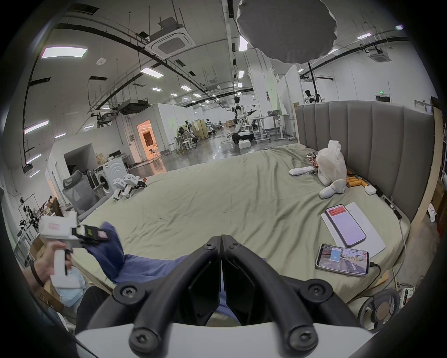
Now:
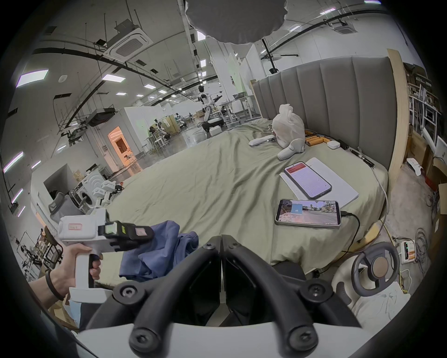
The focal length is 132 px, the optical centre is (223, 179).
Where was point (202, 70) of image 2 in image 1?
[239, 80]
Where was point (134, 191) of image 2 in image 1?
[158, 193]
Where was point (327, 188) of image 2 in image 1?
[362, 238]
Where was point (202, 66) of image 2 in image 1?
[240, 76]
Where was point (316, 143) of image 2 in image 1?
[354, 185]
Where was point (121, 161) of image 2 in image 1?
[145, 154]
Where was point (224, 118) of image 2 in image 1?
[254, 132]
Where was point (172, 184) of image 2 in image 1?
[204, 198]
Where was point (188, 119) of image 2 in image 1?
[218, 126]
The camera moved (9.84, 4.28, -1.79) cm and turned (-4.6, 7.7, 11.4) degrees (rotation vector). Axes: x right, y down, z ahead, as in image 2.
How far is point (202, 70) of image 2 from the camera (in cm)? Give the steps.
In image 1: (239, 80)
Lens distortion: too large to triangulate
Depth ~ 544.9 cm
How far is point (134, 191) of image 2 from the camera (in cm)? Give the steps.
In image 1: (158, 193)
Lens distortion: too large to triangulate
Depth ~ 79.7 cm
